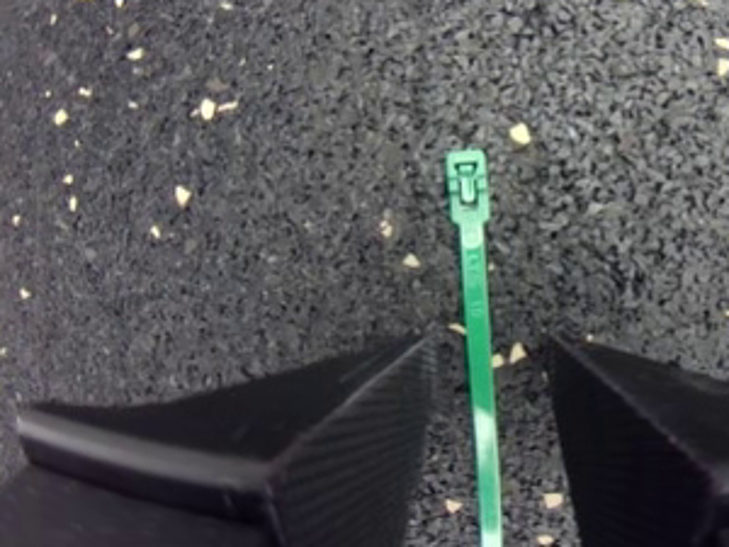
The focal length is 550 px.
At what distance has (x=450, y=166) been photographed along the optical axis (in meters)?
0.113

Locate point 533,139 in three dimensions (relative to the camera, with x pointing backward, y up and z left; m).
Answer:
(-0.110, 0.028, -0.035)

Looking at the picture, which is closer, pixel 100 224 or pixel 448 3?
pixel 448 3

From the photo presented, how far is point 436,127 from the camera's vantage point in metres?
0.116

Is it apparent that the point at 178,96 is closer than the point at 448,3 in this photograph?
No

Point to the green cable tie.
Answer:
(470,268)

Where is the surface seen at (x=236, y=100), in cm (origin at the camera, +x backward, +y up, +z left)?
(-12.9, 4.1, 3.3)

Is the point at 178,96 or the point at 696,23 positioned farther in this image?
the point at 178,96

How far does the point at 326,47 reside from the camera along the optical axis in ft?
0.400

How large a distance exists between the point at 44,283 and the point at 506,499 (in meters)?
0.141

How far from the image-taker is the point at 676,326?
0.340ft

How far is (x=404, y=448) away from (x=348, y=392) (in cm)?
2.8

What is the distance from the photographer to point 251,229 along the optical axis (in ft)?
0.423

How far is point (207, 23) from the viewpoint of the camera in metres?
0.131

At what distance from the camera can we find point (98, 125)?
14.2cm

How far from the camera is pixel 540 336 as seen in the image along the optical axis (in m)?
0.112

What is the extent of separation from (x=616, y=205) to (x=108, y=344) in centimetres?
13.5
